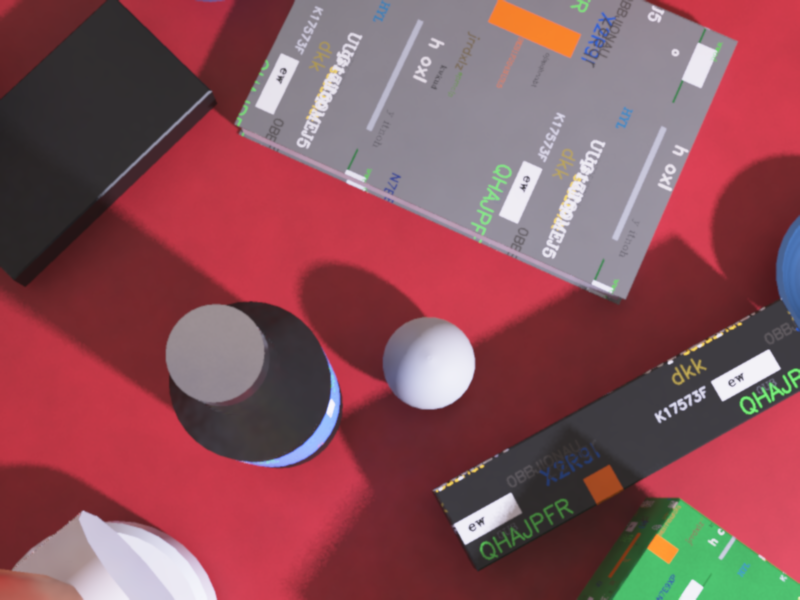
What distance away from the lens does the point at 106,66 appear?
626 millimetres

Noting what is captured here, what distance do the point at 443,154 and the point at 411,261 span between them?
5.4 centimetres

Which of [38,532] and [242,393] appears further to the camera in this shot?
[38,532]

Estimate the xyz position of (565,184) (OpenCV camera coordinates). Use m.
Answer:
(0.079, -0.055, 0.621)

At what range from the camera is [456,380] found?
59.0cm

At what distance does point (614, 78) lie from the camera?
62.9 centimetres

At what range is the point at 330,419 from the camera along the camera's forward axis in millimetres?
545

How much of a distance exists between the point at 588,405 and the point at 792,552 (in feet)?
0.41

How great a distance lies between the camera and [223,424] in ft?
1.49

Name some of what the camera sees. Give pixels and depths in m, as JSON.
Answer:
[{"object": "box", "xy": [623, 436], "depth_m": 0.585}, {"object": "bottle", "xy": [253, 384], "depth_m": 0.396}]

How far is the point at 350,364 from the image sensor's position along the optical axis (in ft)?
2.06

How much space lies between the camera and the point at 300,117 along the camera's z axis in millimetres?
626

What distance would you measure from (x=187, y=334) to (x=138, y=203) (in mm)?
257

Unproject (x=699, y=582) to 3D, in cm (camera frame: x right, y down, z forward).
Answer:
(12.5, 11.7, 54.0)

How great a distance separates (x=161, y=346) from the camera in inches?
24.71

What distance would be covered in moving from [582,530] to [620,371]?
7.8 centimetres
